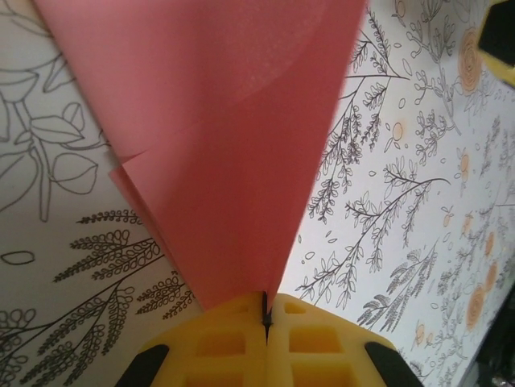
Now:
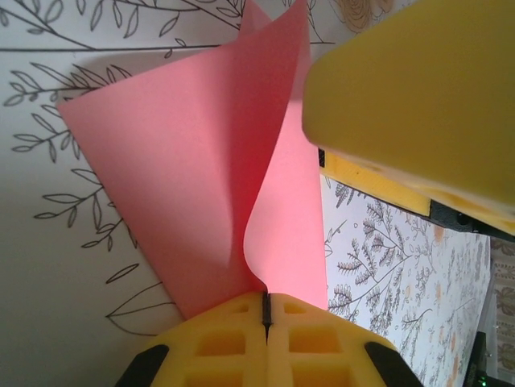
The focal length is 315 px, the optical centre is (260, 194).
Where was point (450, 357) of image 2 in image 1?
[482, 261]
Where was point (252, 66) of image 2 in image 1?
out of view
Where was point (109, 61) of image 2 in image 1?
out of view
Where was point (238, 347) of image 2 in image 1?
on the gripper
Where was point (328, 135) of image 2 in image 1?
out of view
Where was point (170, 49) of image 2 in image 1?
out of view
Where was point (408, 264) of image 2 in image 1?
[399, 88]
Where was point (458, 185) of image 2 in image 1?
out of view
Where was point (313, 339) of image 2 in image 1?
on the gripper
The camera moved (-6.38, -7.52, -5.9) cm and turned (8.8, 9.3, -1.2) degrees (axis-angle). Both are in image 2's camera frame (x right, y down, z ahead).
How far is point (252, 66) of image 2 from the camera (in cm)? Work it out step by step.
Match in image 1: out of view, so can't triangulate
Depth ≈ 9.3 cm
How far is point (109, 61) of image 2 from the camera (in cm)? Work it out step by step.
Match in image 1: out of view, so can't triangulate
Depth ≈ 6.8 cm
